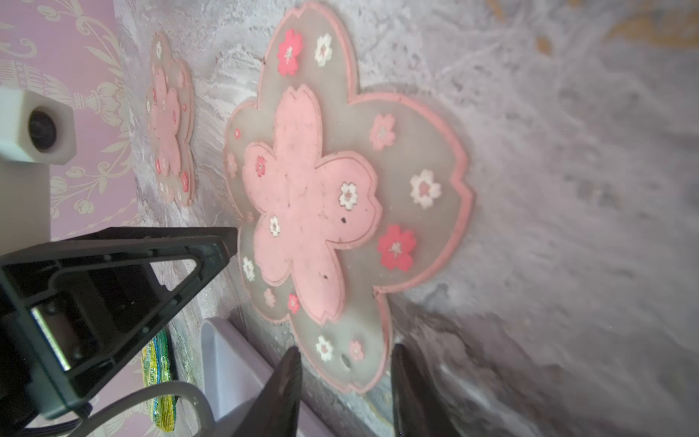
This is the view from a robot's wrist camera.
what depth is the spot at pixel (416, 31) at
It's about 7.7 centimetres away.
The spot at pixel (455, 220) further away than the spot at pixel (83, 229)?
No.
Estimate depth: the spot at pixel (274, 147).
I'd estimate 13.3 centimetres.
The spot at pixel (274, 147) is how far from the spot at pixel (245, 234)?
About 6.4 centimetres, straight-line.
